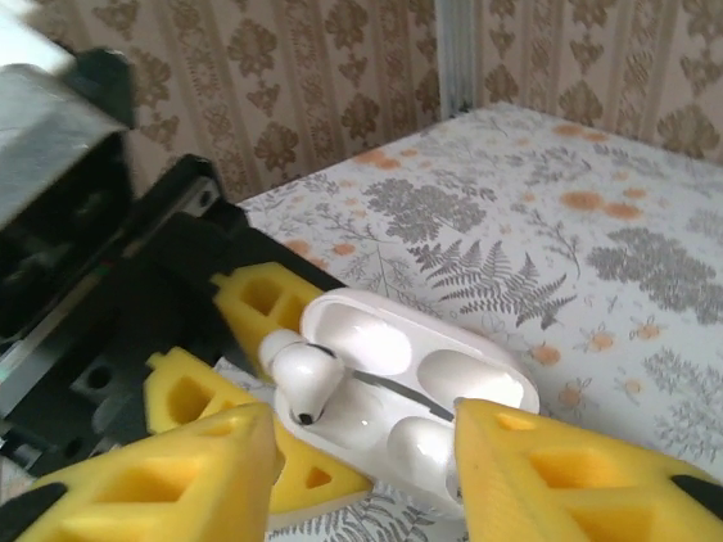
From fingertips to the case located at [459, 369], what's the distance? No need to be exact. Reply in plain English.
That's about 34 mm.
